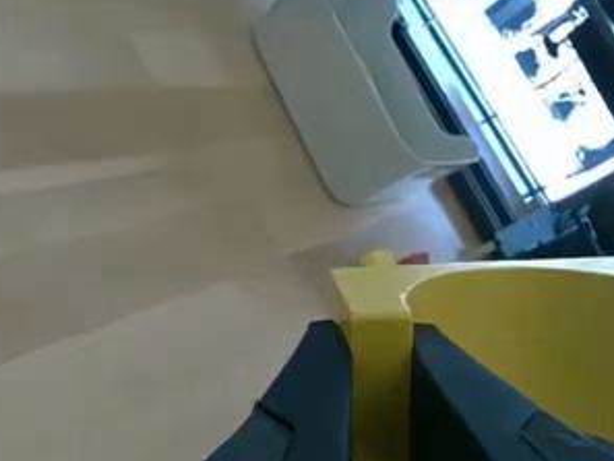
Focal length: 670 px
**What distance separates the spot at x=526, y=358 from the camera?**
About 143 millimetres.

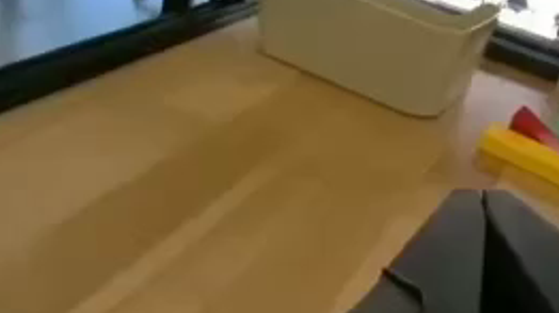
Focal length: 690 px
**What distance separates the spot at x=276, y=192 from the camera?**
About 441 millimetres.

